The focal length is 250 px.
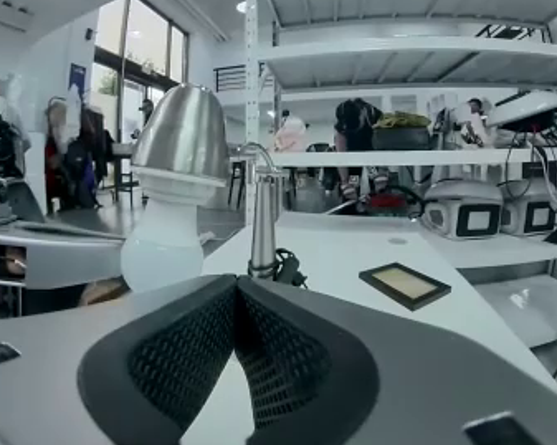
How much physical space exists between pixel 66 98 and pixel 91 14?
1.74m

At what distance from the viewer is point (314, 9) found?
102.6 cm

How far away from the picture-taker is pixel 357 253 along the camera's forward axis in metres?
0.68

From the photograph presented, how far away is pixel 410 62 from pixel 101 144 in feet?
12.28

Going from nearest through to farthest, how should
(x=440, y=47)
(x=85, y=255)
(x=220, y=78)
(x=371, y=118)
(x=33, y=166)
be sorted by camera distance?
(x=85, y=255) < (x=440, y=47) < (x=371, y=118) < (x=33, y=166) < (x=220, y=78)

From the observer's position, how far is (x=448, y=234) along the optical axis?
3.342 ft

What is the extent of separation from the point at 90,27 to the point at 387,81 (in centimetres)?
429.7

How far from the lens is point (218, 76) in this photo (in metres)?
5.10

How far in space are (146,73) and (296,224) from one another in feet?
15.48

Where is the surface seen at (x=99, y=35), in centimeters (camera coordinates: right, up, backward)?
(-297.0, 295.4, -268.4)

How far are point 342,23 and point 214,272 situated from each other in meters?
1.53

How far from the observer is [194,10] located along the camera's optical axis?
3854 millimetres

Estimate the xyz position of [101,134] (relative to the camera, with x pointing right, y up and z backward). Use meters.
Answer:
(-2.559, 1.142, -2.894)

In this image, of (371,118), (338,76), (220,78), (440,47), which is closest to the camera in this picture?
(440,47)

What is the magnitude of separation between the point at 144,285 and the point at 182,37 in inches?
257.13

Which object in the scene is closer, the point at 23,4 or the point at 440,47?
the point at 440,47

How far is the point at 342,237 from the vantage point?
82.1 centimetres

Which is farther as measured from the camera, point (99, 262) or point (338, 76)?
point (338, 76)

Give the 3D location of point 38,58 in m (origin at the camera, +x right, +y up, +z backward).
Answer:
(-3.082, 1.891, -1.827)

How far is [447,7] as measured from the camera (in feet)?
3.05

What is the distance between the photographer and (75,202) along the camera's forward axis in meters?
2.69

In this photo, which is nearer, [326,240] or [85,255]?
[85,255]

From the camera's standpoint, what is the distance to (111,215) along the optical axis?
260.2 centimetres
